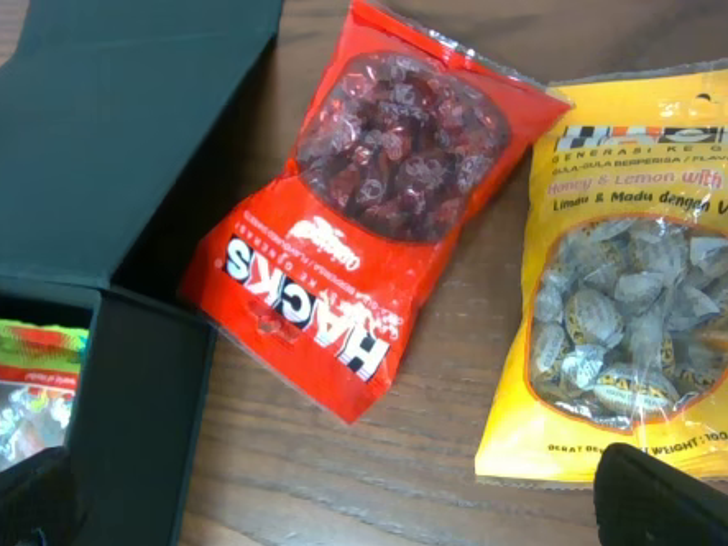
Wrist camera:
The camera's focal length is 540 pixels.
[request] In standard pixel coordinates, does the lid have a smaller x-coordinate than the gummy packet at x=317, y=265?
[reply] yes
[request] Would pulling the gummy packet at x=317, y=265 toward the lid mean dragging it to the right in the image?
[reply] no
[request] If the camera wanted to lean toward the yellow bag at x=697, y=170, which way would it lean, right or left?
[reply] right
